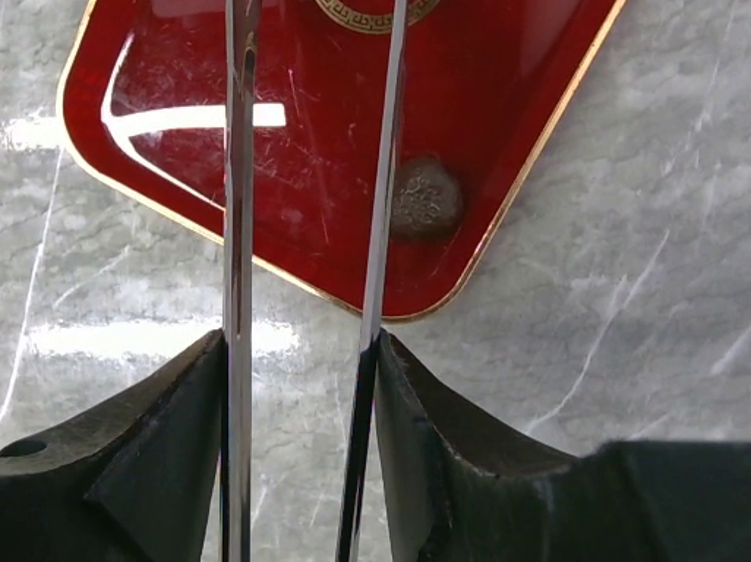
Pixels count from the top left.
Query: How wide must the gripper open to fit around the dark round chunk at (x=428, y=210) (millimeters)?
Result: 25 millimeters
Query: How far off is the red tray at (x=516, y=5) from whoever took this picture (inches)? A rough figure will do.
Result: 8 inches
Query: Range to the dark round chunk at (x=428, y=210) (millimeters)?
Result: 205 millimeters
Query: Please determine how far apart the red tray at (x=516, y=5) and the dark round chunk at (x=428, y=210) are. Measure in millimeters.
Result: 80 millimeters
